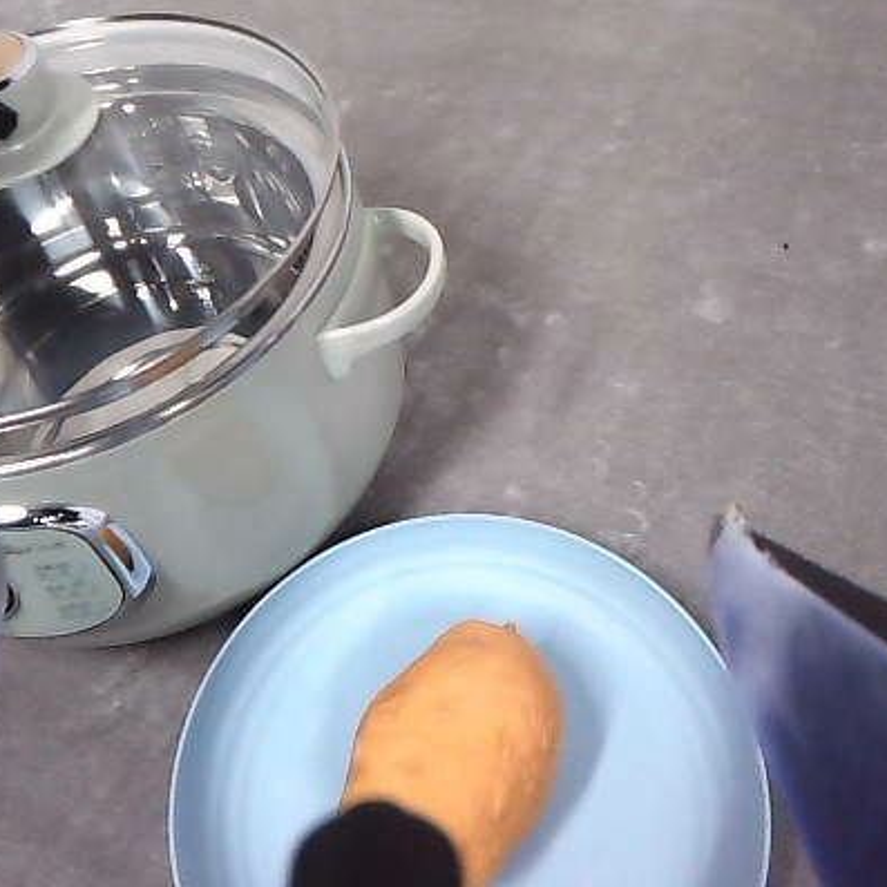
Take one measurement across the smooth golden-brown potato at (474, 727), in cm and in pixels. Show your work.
Actual size ≈ 6.7 cm
Edge pixels: (420, 814), (528, 645)
Apparent size = sqrt((528 - 420)^2 + (814 - 645)^2) = 201 px
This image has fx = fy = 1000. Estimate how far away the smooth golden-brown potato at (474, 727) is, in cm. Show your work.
Distance = focal length * actual size / apparent size = 1000 * 6.7 / 201 = 33.3 cm
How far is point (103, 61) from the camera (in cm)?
45.5
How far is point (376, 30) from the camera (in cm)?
72.4
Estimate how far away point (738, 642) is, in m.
0.121
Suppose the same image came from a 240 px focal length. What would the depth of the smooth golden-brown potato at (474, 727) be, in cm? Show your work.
Distance = focal length * actual size / apparent size = 240 * 6.7 / 201 = 8.0 cm
